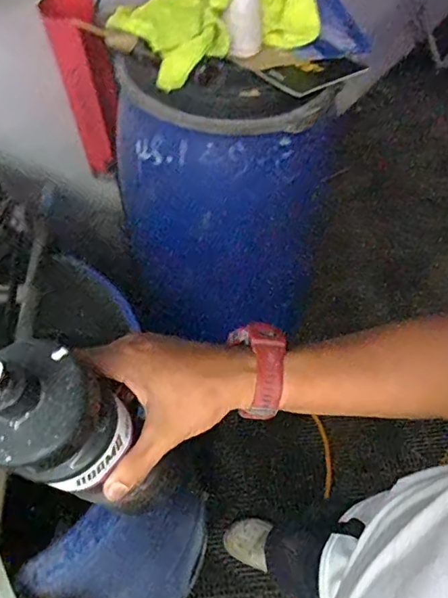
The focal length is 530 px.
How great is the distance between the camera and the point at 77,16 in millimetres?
1103

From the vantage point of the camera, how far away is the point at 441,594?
0.279 m

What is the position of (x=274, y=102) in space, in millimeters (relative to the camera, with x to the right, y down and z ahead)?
(90, -341, 949)

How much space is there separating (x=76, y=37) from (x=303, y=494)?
1.212 meters

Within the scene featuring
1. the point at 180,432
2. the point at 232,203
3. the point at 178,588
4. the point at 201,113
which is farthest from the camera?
the point at 178,588

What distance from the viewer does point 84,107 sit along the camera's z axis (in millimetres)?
1228

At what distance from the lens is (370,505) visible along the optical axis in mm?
591

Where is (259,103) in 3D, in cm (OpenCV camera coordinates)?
(6.4, -34.0, 95.2)

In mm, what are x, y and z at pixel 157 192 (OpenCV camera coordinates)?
(-134, -216, 1113)

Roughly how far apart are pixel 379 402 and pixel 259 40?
812mm

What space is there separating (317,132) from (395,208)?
0.226 metres

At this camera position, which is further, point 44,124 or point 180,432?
point 44,124

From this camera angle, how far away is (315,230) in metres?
1.088

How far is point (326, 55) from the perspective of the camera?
39.66 inches

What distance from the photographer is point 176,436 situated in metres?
0.396

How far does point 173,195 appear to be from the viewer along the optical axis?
110.5cm

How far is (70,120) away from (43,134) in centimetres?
9.4

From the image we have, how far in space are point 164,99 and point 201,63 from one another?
8.7cm

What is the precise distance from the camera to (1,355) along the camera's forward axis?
0.334 m

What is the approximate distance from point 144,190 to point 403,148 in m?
0.518

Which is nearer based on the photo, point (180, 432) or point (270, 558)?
point (180, 432)

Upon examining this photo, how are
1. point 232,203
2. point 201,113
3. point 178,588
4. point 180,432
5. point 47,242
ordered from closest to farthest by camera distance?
point 180,432, point 47,242, point 201,113, point 232,203, point 178,588

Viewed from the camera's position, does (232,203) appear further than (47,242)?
Yes
